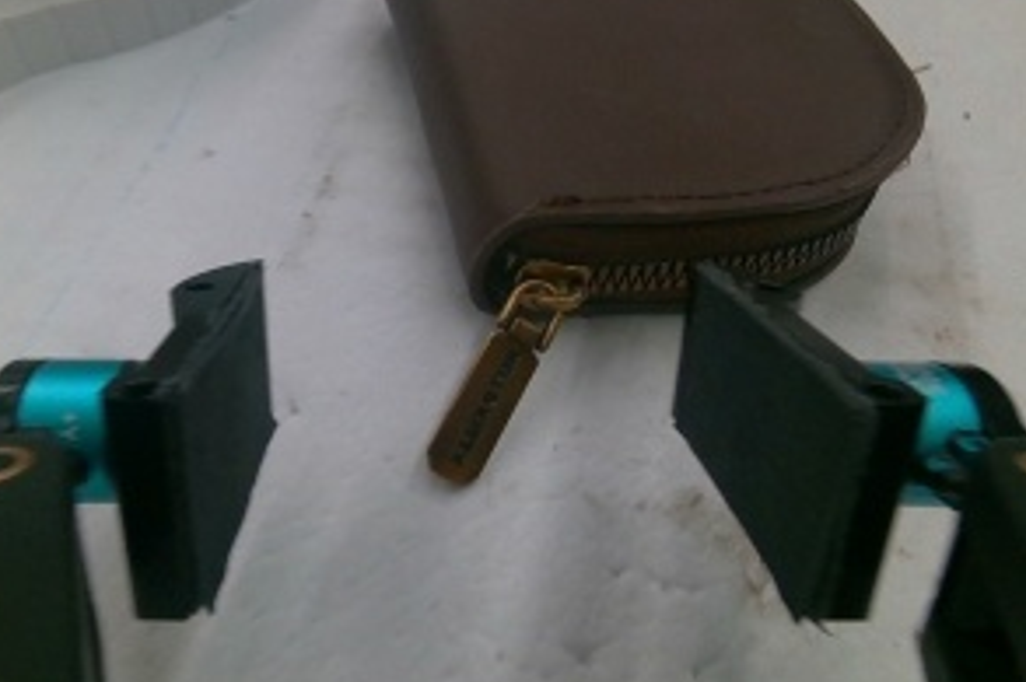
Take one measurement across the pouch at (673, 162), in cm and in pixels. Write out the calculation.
Actual size: about 7.9 cm
Endpoints: (442, 189), (915, 134)
Apparent size = sqrt((915 - 442)^2 + (189 - 134)^2) = 476 px
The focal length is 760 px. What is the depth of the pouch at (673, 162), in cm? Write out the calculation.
Distance from the camera = focal length * actual size / apparent size = 760 * 7.9 / 476 = 12.6 cm
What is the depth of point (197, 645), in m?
0.107
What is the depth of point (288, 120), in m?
0.172
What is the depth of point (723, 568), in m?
0.111
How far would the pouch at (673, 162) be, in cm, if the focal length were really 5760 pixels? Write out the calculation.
Distance from the camera = focal length * actual size / apparent size = 5760 * 7.9 / 476 = 95.6 cm
